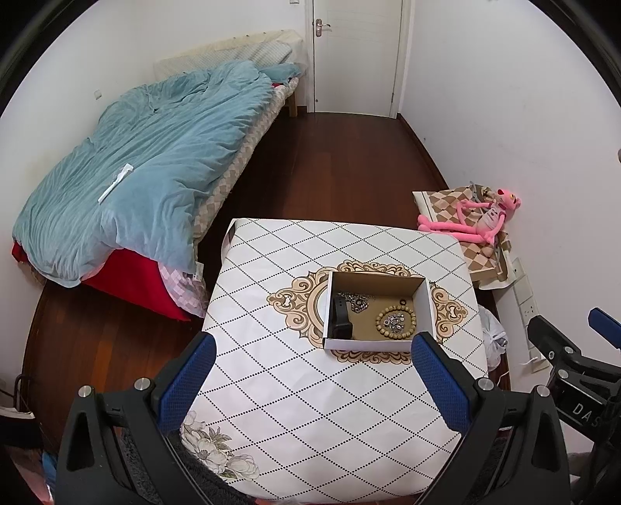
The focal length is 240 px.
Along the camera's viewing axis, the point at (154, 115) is 107.0 cm out.
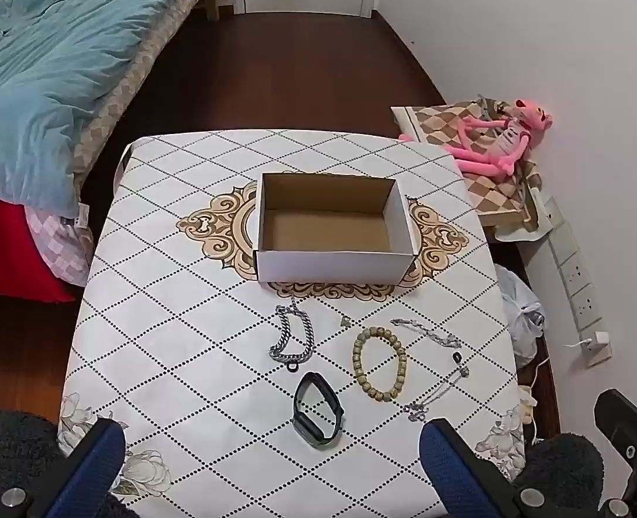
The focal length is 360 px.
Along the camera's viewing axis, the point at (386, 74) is 166.1 cm out.
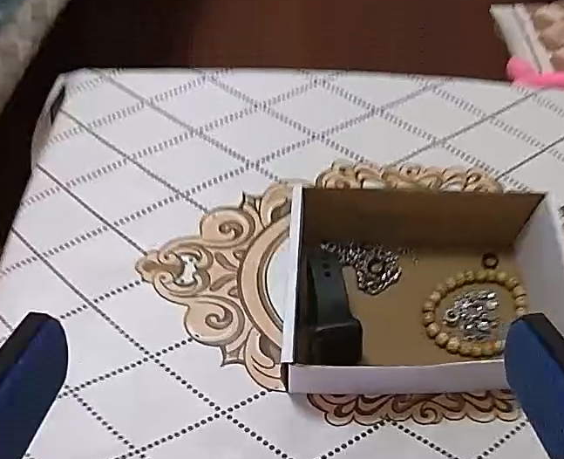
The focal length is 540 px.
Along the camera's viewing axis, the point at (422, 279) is 38.1 cm out.
